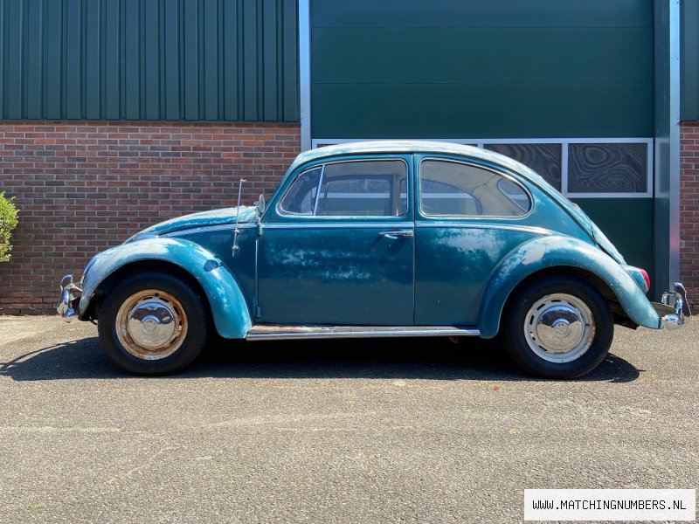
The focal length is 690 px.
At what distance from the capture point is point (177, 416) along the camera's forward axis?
4180mm

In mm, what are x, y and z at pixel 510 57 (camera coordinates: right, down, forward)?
(2008, -2552, 8609)

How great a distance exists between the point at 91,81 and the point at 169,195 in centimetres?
166

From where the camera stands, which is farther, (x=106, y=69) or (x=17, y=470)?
(x=106, y=69)

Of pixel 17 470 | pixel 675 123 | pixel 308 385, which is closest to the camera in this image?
pixel 17 470

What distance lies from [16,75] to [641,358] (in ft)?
24.9

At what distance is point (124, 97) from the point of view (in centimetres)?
840

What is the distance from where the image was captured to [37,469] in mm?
3344

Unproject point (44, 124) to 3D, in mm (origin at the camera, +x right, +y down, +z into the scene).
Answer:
(-3699, -1667, 8375)

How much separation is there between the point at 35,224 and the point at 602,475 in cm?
736

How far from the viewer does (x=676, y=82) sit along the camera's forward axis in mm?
8320

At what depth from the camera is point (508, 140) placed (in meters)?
8.62

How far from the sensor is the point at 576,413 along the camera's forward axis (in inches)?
167

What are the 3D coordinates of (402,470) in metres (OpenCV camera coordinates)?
(0.25, 1.00, 3.30)

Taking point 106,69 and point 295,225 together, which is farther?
point 106,69

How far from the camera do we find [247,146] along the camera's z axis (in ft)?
27.8

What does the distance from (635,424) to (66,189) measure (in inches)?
275

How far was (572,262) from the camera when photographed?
5.04 m

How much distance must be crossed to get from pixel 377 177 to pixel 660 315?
2408mm

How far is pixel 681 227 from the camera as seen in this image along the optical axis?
8430 millimetres

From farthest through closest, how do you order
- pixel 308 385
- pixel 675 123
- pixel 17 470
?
pixel 675 123, pixel 308 385, pixel 17 470

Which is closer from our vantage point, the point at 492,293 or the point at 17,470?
the point at 17,470

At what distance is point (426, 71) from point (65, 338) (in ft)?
17.1
